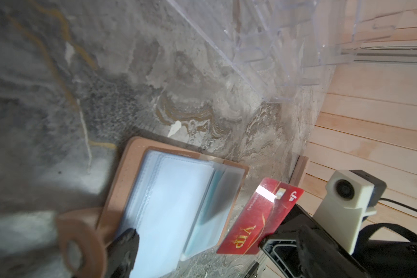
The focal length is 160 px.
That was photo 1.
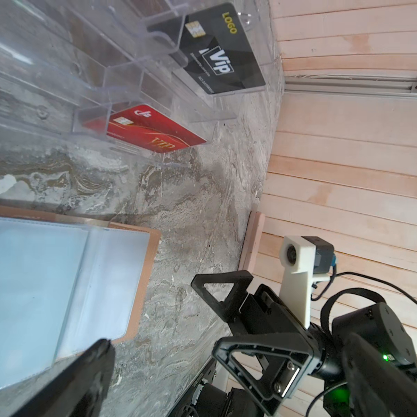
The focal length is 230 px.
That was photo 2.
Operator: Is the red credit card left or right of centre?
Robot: left
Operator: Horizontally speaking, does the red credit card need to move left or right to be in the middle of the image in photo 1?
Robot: left
